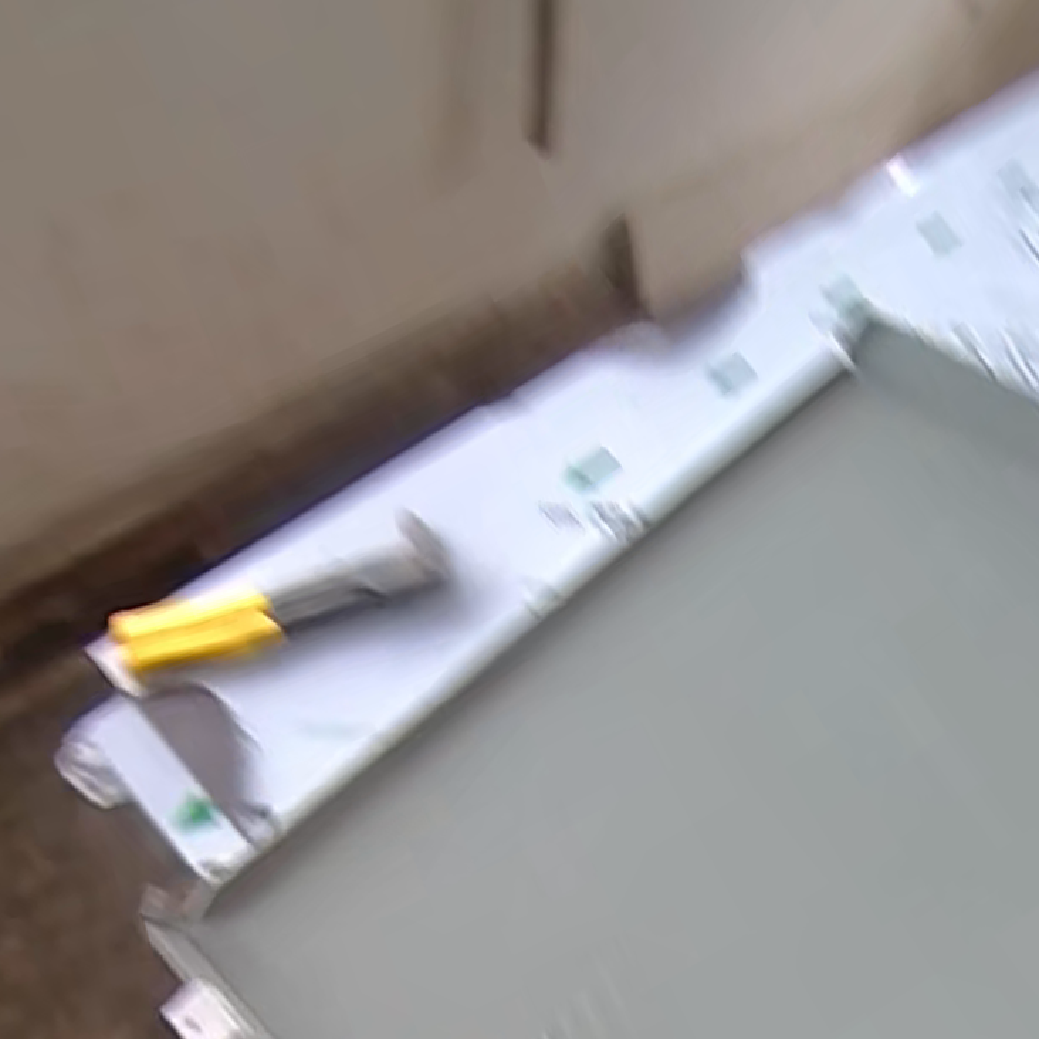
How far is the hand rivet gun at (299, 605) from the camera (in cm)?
76.4
